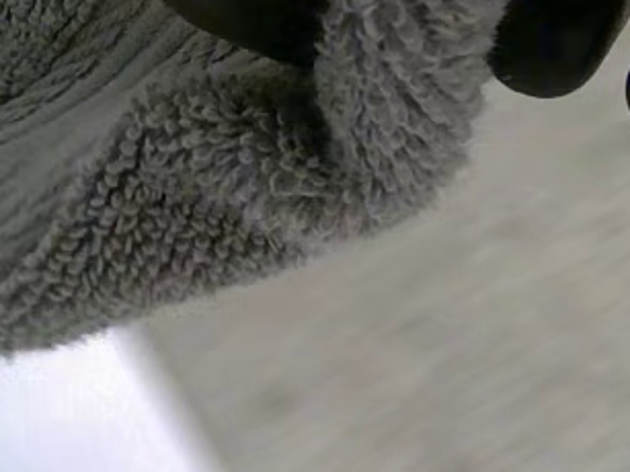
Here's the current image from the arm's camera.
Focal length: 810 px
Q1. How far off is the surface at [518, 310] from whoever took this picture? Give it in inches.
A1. 21.6 in.

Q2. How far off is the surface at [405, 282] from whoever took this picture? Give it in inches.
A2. 22.7 in.

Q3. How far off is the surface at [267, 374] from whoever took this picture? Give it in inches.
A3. 24.3 in.

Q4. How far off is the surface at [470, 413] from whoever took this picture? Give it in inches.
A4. 22.2 in.

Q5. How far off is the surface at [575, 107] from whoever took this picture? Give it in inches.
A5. 20.8 in.

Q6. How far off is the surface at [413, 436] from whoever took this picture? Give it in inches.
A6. 22.8 in.

